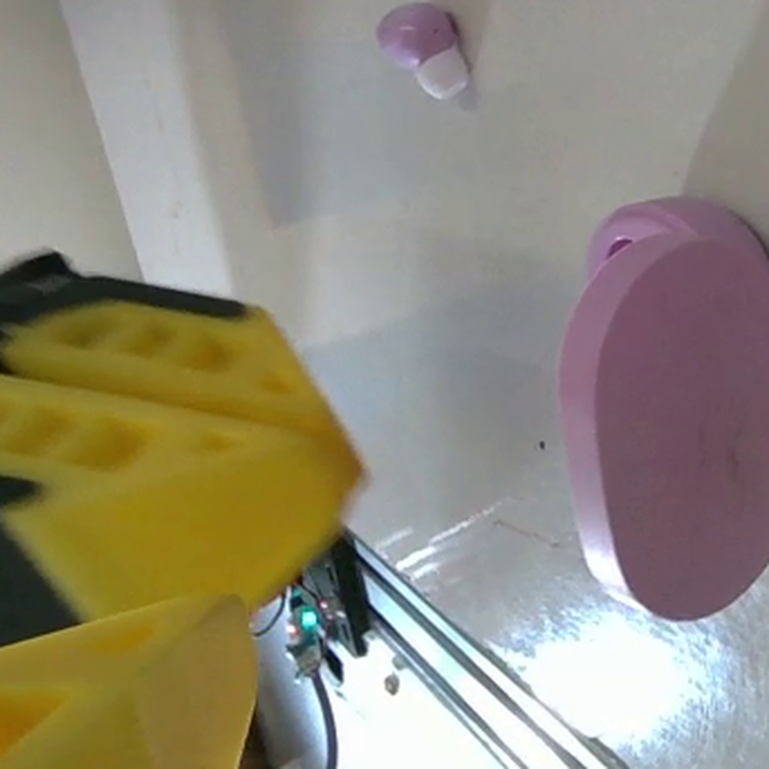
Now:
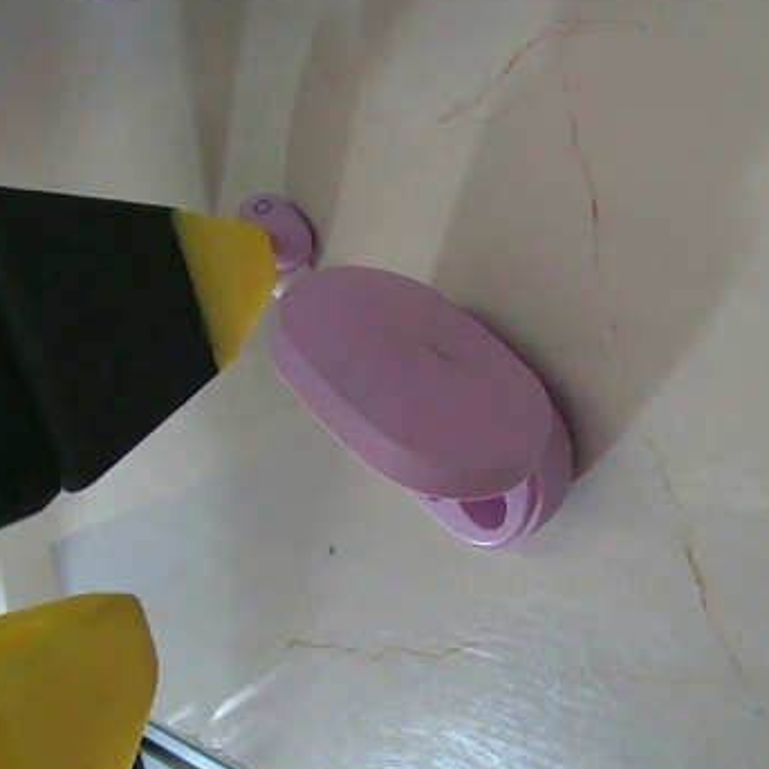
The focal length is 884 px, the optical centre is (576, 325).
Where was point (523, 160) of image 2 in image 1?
out of view
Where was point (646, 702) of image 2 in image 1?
out of view
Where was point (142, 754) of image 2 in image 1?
[365, 573]
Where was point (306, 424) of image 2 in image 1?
[524, 309]
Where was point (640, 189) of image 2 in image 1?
out of view
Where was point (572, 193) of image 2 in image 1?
out of view
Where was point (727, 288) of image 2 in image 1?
out of view
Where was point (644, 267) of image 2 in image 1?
out of view
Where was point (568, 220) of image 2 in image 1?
out of view
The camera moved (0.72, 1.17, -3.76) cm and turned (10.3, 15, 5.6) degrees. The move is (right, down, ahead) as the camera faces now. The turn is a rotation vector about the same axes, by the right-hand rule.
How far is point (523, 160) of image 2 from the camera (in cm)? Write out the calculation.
In image 1: out of view, so can't triangulate
Depth by eye ≈ 18.1 cm
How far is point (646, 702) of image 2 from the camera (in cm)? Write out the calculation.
In image 1: out of view, so can't triangulate
Depth by eye ≈ 19.6 cm
